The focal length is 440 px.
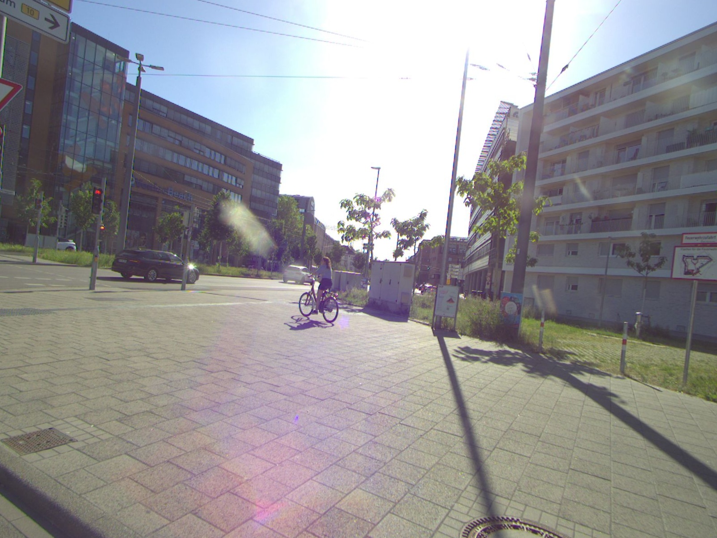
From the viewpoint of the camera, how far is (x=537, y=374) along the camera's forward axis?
7.50 metres

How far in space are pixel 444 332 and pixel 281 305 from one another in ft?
19.3

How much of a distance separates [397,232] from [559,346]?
20557 mm

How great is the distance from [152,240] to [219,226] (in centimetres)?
4695

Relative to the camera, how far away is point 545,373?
7.68m

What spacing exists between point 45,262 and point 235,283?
1052cm

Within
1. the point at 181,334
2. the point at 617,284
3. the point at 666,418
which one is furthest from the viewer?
the point at 617,284

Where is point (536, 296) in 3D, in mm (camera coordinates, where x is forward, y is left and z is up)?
(45850, -18183, -2700)

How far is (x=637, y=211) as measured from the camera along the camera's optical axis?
35989 mm

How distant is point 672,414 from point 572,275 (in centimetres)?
3958

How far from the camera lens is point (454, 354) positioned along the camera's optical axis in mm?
8710

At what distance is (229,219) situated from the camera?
35.3 m

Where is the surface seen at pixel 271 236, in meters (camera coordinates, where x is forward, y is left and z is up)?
(46.11, 9.11, 3.27)

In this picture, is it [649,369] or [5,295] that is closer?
[649,369]

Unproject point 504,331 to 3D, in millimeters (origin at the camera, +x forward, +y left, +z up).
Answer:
(11713, -3846, -1590)

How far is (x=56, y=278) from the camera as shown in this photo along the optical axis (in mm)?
16768

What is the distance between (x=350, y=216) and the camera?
23468mm

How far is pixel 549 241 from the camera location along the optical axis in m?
44.4

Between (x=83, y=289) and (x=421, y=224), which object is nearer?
(x=83, y=289)

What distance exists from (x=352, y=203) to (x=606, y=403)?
1930 cm

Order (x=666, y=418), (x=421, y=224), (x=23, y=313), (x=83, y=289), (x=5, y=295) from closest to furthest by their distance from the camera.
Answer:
(x=666, y=418)
(x=23, y=313)
(x=5, y=295)
(x=83, y=289)
(x=421, y=224)

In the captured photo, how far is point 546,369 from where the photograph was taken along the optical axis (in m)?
8.06

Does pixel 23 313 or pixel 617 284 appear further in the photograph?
pixel 617 284
